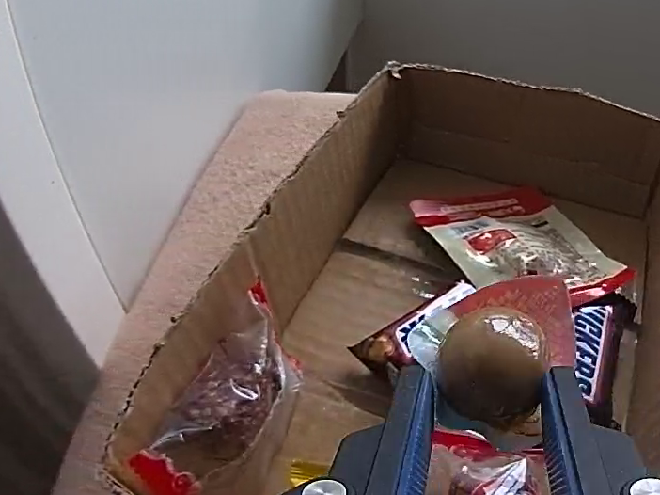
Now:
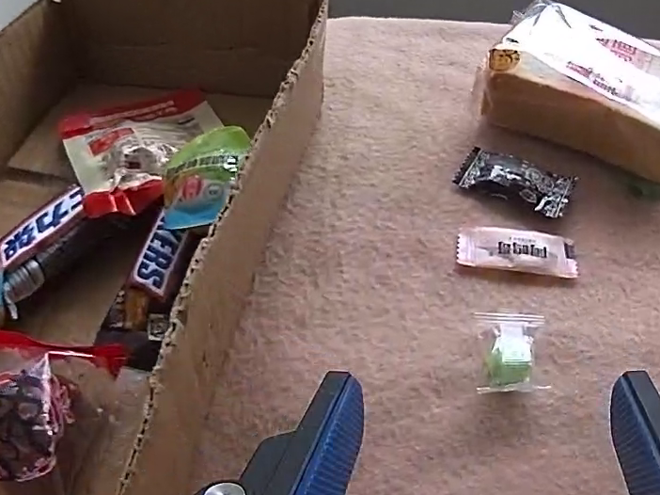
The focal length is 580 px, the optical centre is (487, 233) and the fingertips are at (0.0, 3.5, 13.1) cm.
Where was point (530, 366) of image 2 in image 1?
out of view
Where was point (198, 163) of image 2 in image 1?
[596, 277]
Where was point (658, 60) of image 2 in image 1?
out of view
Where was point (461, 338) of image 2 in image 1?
out of view
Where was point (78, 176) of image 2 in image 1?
[465, 271]
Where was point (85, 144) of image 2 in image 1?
[460, 239]
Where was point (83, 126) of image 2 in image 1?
[437, 214]
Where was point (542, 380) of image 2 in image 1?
out of view
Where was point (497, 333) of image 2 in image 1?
out of view
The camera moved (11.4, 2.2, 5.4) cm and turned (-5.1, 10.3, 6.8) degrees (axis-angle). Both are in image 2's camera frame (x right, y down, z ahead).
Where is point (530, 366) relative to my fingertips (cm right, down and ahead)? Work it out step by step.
Match in image 1: out of view, so can't triangulate
Depth ≈ 18.9 cm
Right of the camera = (x - centre x) × depth / focal length = (530 - 487) × 18.9 / 580 = 1.4 cm
Down from the camera = (y - centre y) × depth / focal length = (366 - 233) × 18.9 / 580 = 4.3 cm
From the fingertips = (right, down, depth) - fingertips = (1.4, 4.3, 18.9) - (0.0, 3.5, 13.1) = (1.4, 0.8, 5.8) cm
Between the fingers? no
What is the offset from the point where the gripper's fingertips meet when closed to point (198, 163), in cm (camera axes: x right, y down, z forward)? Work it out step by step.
Match in image 1: (596, 277)
Lens distortion: too large to triangulate
Depth ≈ 18.0 cm
Right of the camera ≈ -9.9 cm
Down from the camera ≈ -2.4 cm
From the fingertips = (right, down, depth) - fingertips = (-9.9, -2.4, 18.0) - (0.0, 3.5, 13.1) = (-9.9, -5.9, 4.9) cm
Between the fingers? no
